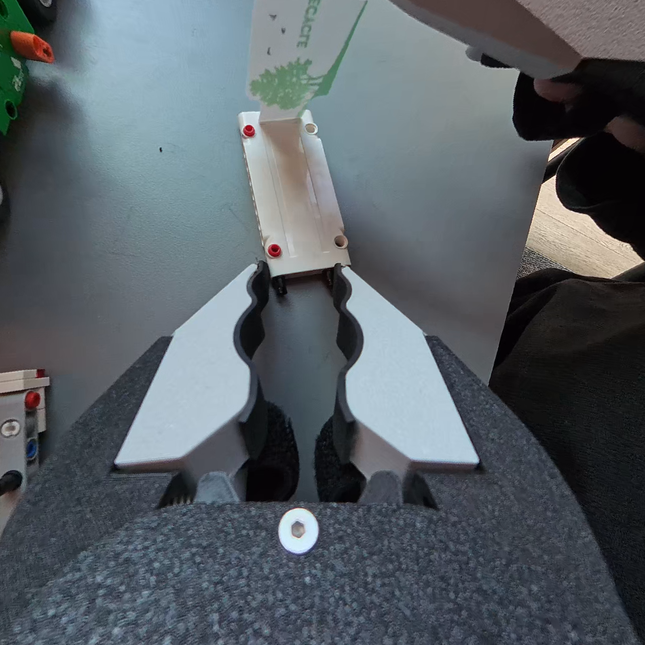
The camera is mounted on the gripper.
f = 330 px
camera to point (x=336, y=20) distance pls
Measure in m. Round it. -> 0.10 metres.
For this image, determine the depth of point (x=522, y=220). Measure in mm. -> 194 millimetres.
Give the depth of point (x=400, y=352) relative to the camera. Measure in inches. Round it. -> 4 inches.
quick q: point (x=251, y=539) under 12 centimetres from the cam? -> Yes.
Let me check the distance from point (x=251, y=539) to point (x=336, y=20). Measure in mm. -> 143 millimetres.
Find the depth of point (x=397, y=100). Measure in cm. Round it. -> 19 centimetres.
